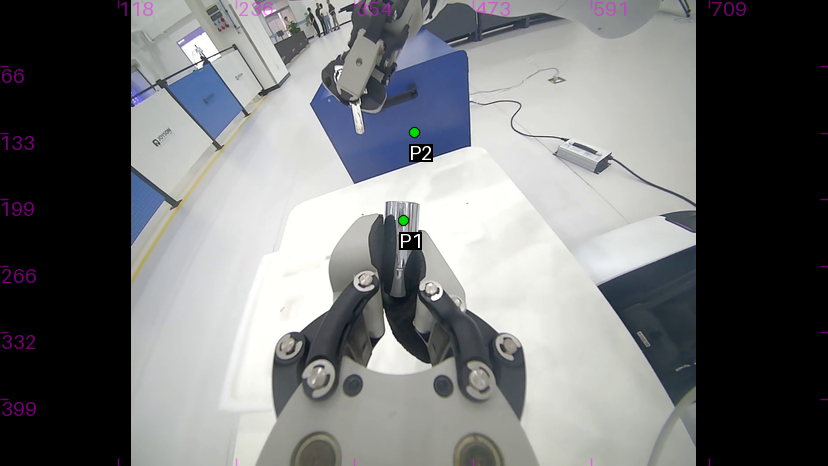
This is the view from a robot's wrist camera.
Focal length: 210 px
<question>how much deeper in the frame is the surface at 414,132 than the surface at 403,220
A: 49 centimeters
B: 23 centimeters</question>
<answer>A</answer>
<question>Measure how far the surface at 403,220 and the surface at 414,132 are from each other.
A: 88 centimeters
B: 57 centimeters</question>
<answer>B</answer>
